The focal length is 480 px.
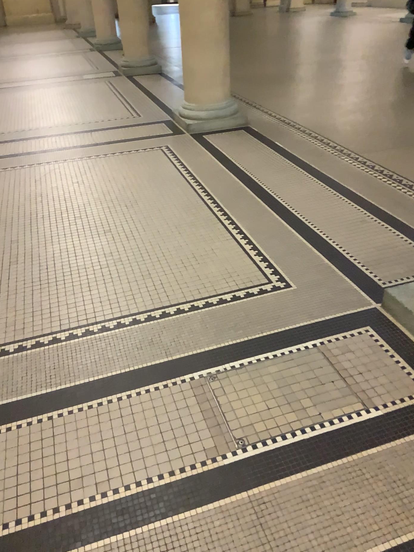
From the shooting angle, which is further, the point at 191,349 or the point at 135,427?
the point at 191,349

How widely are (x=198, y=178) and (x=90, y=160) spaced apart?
4.04ft

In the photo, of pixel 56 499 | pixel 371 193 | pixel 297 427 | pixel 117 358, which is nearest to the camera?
pixel 56 499

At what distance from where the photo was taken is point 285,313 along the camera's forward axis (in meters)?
2.44

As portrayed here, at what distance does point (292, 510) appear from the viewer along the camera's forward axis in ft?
5.08

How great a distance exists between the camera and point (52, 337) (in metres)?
2.36

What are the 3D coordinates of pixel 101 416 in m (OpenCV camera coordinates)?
(-0.42, 0.56, 1.92)

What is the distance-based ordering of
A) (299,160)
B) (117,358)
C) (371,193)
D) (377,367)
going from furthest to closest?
(299,160) → (371,193) → (117,358) → (377,367)

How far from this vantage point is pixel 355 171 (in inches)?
160

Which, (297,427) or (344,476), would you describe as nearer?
(344,476)

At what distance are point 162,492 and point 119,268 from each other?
1.55 m

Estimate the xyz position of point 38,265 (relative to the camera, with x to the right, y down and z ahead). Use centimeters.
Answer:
(-106, -6, 299)

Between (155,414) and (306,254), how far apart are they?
1468mm

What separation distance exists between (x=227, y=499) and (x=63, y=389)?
87 centimetres

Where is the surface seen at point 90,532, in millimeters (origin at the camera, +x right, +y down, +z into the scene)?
(-368, 812, 1516)

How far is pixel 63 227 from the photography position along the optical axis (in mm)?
3436

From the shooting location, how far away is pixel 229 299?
257 cm

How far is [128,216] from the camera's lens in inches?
139

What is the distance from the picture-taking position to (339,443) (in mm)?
1750

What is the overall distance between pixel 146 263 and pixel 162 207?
83 cm

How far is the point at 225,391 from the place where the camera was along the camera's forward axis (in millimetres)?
2010

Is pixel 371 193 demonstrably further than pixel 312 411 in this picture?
Yes

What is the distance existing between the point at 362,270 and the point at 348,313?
42 centimetres
